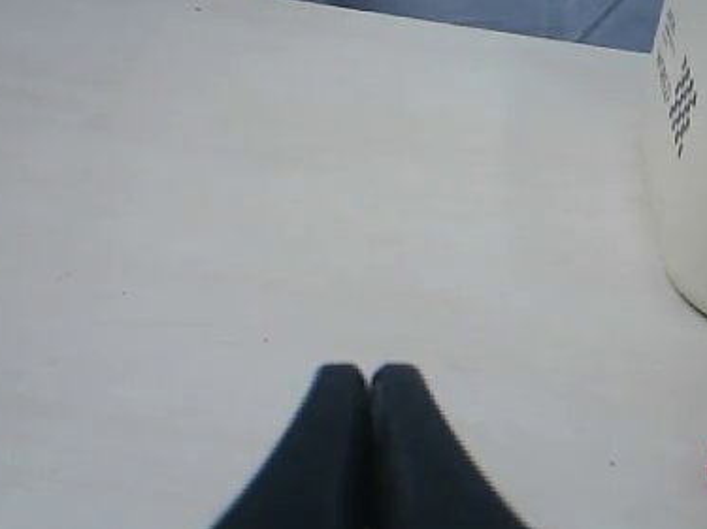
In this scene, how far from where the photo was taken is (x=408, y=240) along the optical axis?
0.465 meters

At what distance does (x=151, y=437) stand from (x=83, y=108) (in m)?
0.254

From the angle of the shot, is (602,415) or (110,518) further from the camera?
(602,415)

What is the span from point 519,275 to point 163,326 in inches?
6.74

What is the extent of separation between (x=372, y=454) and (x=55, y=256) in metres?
0.362

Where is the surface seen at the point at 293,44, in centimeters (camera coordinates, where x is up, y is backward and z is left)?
(15.2, -63.1, 4.2)

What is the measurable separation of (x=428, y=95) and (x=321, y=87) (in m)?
0.070

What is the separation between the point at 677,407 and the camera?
1.285 feet

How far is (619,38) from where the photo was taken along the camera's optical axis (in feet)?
2.743

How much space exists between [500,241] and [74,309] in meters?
0.209

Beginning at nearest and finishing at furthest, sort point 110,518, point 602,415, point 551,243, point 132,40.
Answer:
point 110,518 < point 602,415 < point 551,243 < point 132,40

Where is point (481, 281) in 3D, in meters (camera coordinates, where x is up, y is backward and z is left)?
(-0.008, -0.445, -0.061)

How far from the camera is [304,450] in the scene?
93 mm

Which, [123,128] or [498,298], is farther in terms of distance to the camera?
[123,128]

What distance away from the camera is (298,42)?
63.5cm

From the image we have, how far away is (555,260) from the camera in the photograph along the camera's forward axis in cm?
46.5

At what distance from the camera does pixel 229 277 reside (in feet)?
1.407

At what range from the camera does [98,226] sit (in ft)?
1.473

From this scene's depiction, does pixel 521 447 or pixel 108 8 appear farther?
pixel 108 8

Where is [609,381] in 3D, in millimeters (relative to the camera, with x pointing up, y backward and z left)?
(-49, -400, -109)

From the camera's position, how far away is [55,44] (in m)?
0.593

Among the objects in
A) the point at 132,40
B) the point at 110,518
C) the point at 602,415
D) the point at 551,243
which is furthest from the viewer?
the point at 132,40

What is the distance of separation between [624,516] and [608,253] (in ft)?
0.540
